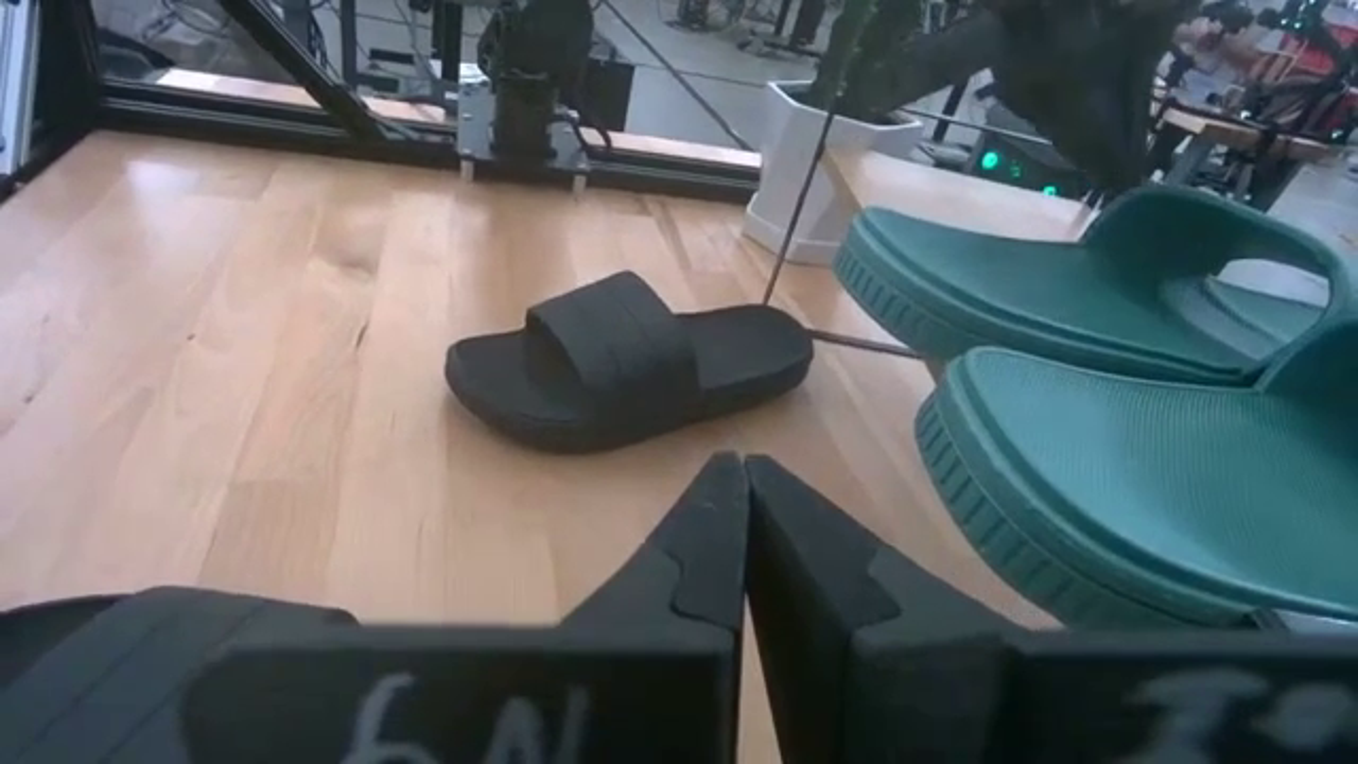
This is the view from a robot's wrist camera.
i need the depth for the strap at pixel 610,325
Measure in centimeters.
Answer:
38.9 centimeters
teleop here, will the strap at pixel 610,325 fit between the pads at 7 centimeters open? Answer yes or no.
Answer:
no
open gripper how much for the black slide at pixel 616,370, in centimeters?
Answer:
9.7 centimeters
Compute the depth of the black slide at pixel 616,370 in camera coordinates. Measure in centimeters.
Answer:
37.4 centimeters
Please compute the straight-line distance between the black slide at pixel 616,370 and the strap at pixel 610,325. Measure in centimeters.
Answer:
2.9 centimeters
